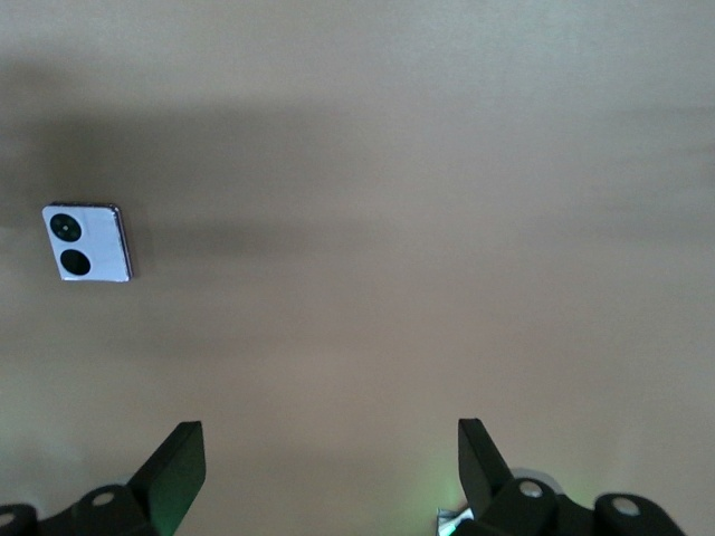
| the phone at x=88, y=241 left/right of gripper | Left |
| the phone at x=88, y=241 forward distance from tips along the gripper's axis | 29.8 cm |
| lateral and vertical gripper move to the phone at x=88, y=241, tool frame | Left 27.2 cm, up 5.5 cm |
